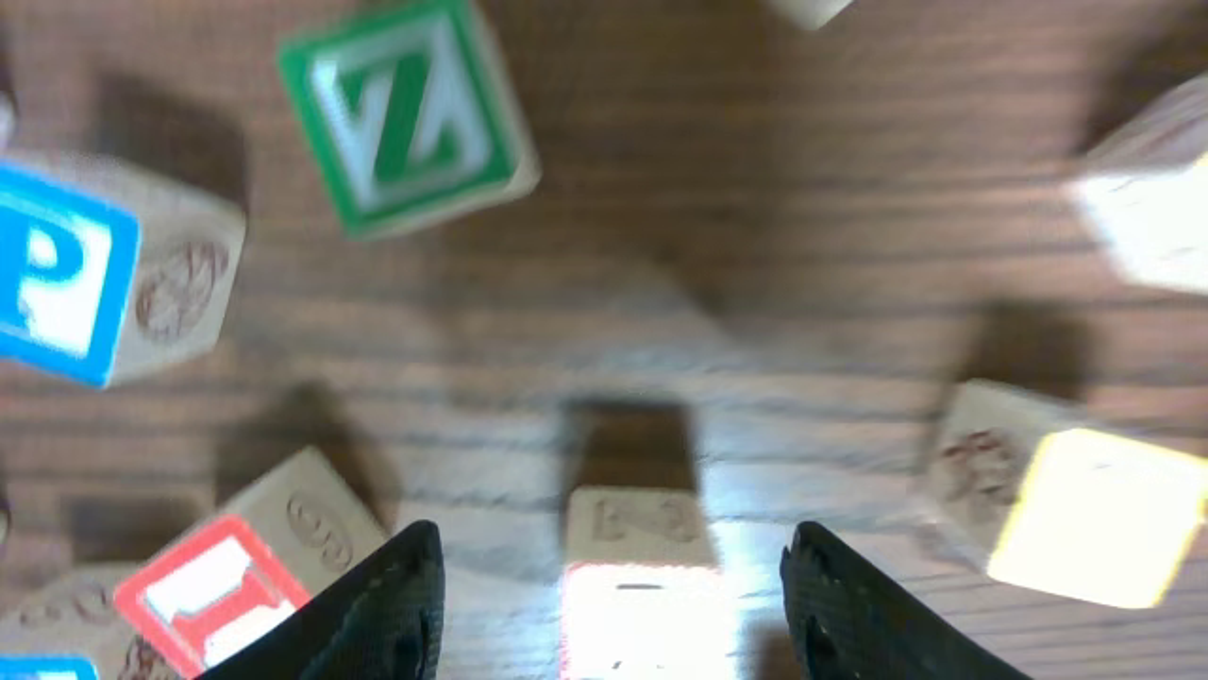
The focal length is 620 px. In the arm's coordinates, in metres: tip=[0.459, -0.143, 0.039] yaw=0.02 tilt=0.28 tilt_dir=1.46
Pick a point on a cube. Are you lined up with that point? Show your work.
Cube: pixel (1067, 501)
Spot straight below the gripper: (597, 458)
Gap right in the picture ≈ 0.082 m
Gap up in the picture ≈ 0.003 m
Picture right, in the arm's axes = (cos(yaw), sin(yaw)) = (cos(0.02), sin(0.02)) = (1.000, 0.020)
Picture up, in the arm's axes = (-sin(yaw), cos(yaw)) = (-0.020, 1.000)
Move = gap right × picture right + gap up × picture up = 0.082 × (1.000, 0.020) + 0.003 × (-0.020, 1.000) = (0.082, 0.005) m
New position = tip + move = (0.459, -0.143) + (0.082, 0.005) = (0.541, -0.138) m
Distance to move = √(0.082² + 0.005²) = 0.082 m
Lined up (within 0.02 m)? 0.082 ≥ 0.02, so no
